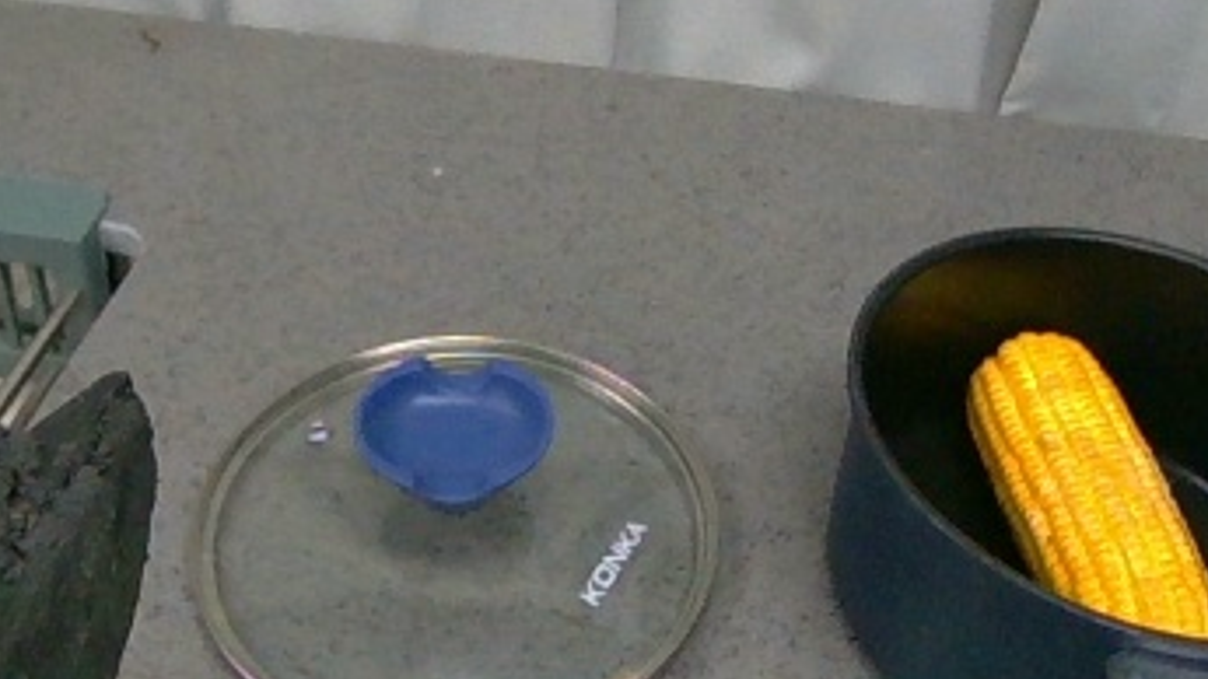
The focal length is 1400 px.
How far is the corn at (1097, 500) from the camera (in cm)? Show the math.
Actual size: about 4.8 cm
Endpoints: (1016, 539), (1161, 470)
Size in the image = sqrt((1161 - 1016)^2 + (539 - 470)^2) = 161 px
Depth = focal length * actual size / size in the image = 1400 * 4.8 / 161 = 41.7 cm
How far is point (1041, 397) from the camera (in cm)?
44.3
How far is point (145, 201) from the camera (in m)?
0.610
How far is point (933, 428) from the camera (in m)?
0.486
